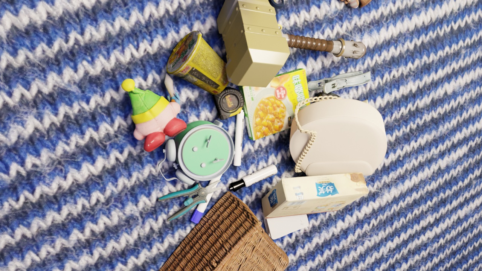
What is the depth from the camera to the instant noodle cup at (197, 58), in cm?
69.7
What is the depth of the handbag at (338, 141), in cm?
79.4
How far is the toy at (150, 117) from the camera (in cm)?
67.7
